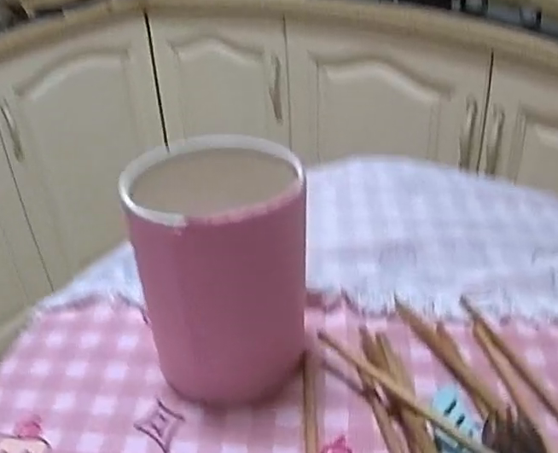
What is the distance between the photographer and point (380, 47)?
2.895 feet

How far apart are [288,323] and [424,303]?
0.11 meters

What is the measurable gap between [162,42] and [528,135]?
2.749 feet

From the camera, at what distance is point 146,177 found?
24.3 centimetres

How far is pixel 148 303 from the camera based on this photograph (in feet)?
0.79

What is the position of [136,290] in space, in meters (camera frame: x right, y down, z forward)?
(-0.092, 0.040, 0.329)

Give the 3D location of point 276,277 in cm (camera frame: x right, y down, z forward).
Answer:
(-0.1, 2.2, 22.3)

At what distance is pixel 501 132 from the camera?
80.7 centimetres

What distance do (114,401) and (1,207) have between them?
3.097 feet

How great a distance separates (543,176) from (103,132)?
950mm

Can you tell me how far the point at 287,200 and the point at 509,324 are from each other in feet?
0.59

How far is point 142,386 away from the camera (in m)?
0.26

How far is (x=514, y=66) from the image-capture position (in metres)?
0.74

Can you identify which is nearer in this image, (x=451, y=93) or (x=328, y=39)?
(x=451, y=93)

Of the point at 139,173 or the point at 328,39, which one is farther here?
the point at 328,39

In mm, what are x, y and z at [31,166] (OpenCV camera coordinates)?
(-533, -155, 1068)

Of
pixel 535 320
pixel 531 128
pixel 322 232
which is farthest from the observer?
pixel 531 128

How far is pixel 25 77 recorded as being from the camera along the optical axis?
0.99 metres

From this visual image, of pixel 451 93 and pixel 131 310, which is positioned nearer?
pixel 131 310

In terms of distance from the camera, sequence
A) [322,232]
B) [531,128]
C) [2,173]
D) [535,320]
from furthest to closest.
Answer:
[2,173], [531,128], [322,232], [535,320]

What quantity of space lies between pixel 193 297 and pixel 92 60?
3.495 ft

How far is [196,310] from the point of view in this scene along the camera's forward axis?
219 mm

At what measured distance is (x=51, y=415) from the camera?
0.804ft
